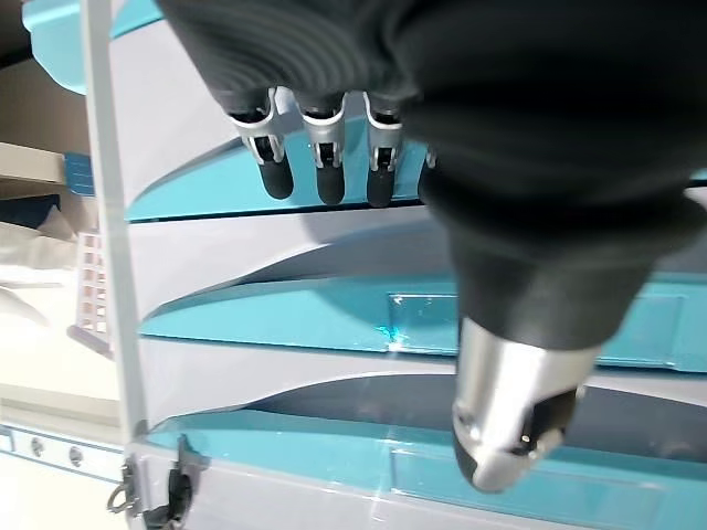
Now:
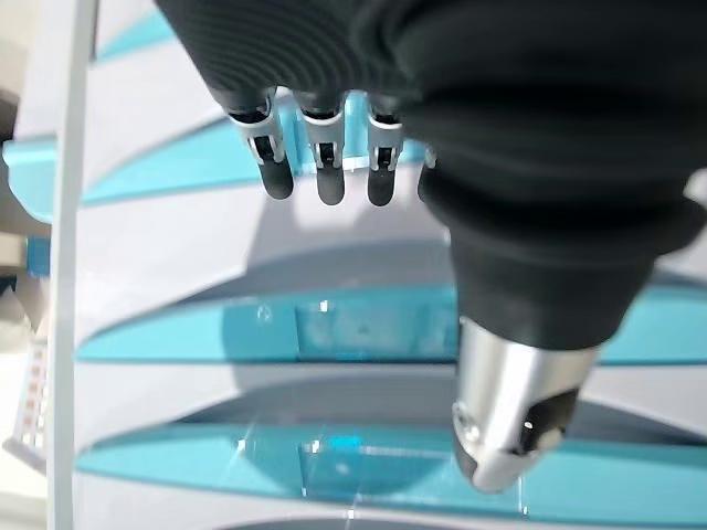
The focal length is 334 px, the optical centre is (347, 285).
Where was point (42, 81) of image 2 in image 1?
out of view
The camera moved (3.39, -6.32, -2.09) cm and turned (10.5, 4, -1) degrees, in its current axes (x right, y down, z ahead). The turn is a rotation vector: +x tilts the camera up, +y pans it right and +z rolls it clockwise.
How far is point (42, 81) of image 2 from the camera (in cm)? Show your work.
In image 1: out of view, so can't triangulate
Estimated depth ≈ 31.9 cm
